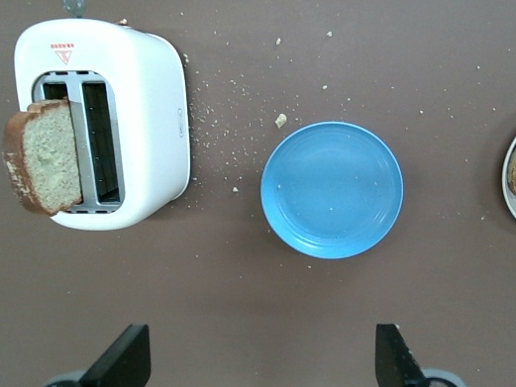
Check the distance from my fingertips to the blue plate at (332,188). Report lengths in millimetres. About 401 millimetres straight-line.
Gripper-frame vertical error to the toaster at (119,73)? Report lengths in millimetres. The gripper should go 156 millimetres up.
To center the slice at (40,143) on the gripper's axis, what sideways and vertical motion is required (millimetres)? You'd move 220 millimetres to the left and 87 millimetres up.
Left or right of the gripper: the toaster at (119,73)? It's left for the toaster at (119,73).
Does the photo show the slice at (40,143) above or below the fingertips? The slice at (40,143) appears above the fingertips in the photo.
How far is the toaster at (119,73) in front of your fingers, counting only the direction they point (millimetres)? 231 millimetres from the fingertips.
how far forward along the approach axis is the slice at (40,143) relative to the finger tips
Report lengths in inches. Approximately 7.7 inches.
